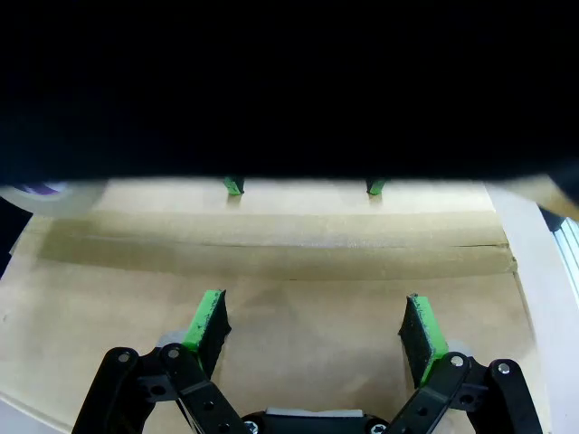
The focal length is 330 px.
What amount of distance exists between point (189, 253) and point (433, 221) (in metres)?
0.15

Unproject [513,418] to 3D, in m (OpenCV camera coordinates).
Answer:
(0.061, 0.054, 0.063)

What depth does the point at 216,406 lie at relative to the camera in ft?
0.25

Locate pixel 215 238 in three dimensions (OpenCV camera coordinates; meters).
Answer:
(-0.045, 0.010, 0.194)

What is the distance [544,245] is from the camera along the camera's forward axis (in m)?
0.29

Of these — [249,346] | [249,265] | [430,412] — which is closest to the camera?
[430,412]

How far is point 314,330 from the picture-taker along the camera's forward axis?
0.15 meters

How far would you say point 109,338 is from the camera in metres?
0.14

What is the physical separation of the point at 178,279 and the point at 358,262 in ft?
0.32

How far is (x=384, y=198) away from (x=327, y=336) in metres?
0.10

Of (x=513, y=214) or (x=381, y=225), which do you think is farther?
(x=513, y=214)

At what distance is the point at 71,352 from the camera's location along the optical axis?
136 mm

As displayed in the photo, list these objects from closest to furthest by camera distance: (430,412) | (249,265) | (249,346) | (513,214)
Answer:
(430,412)
(249,346)
(249,265)
(513,214)

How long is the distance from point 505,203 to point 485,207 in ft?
0.64

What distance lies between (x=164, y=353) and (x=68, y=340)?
9.4 cm

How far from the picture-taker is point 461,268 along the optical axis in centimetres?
16.3

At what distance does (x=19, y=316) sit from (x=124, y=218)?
0.334 ft

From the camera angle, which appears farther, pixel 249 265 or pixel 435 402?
pixel 249 265

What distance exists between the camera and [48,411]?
0.11 m

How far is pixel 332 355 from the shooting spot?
0.446ft

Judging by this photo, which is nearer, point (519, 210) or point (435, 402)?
point (435, 402)

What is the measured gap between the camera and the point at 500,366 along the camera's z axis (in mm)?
82

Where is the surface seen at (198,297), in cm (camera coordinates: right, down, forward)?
(-4.9, 4.0, 16.8)
